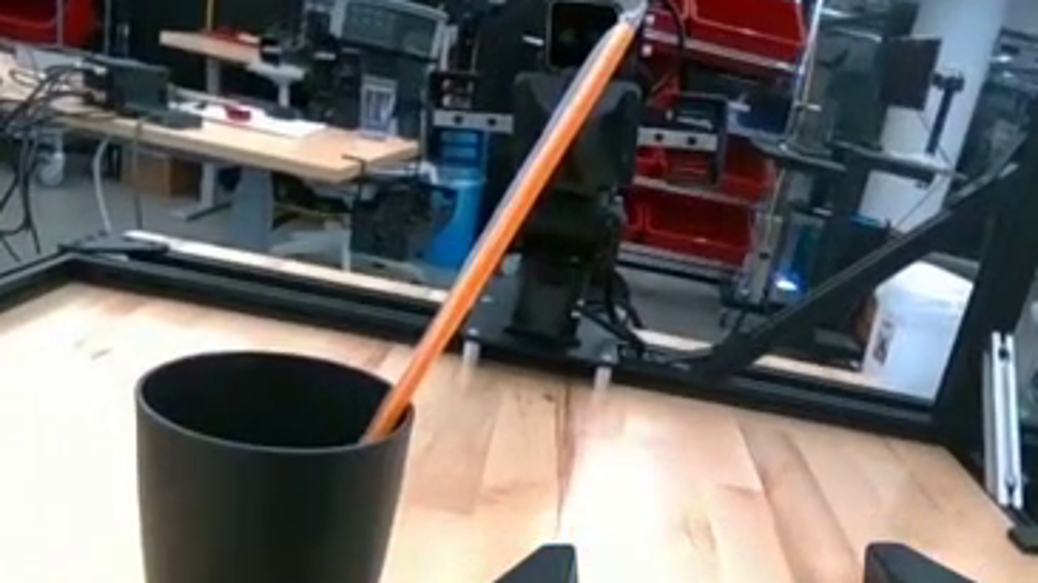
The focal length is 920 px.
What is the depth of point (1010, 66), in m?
4.650
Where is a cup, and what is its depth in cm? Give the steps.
Position in the image: (268, 490)
Edge pixels: (143, 557), (382, 557)
Size in pixels = 382 - 143 = 239 px
Real size ≈ 6.6 cm
Distance from the camera = focal length * real size / size in pixels = 920 * 6.6 / 239 = 25.4 cm
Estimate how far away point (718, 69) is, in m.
4.667
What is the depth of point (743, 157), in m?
4.779
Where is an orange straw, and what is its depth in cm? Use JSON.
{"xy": [584, 95], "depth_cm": 27.3}
